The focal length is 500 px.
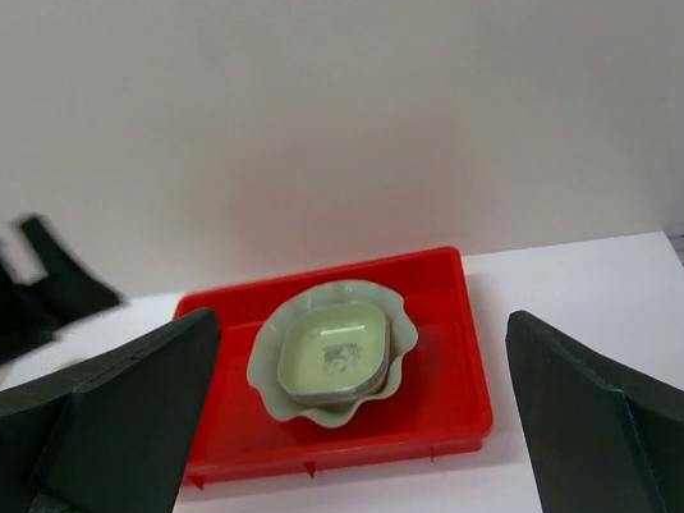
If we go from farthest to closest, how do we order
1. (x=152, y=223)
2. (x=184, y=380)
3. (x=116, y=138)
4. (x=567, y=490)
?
(x=152, y=223)
(x=116, y=138)
(x=184, y=380)
(x=567, y=490)

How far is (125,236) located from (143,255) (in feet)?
0.151

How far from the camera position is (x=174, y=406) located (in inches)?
4.79

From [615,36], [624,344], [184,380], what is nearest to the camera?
[184,380]

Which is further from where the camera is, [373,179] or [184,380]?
[373,179]

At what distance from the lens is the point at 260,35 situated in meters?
0.581

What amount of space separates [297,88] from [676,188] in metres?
0.535

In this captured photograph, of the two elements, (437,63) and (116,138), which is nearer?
(437,63)

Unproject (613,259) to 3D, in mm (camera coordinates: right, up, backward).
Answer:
(398, -4, -706)

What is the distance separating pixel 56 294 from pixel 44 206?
1.498 feet

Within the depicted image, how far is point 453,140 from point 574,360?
1.921ft

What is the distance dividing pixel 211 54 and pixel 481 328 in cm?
49.3

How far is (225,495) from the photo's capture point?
61.6 centimetres

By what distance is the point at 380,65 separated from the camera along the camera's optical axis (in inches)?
23.23

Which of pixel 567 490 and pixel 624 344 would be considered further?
pixel 624 344

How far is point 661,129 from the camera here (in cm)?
60.5

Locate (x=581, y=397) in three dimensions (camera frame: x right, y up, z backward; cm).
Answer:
(4.5, -2.7, -9.1)

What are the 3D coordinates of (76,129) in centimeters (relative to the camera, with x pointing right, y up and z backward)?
(-35.9, 17.2, -70.3)

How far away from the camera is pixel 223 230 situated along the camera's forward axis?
80.9cm

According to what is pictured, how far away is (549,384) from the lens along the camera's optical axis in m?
0.108

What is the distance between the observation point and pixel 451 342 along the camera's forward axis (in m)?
0.682

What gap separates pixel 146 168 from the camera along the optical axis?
0.735 m

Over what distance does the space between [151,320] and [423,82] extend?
0.607 m
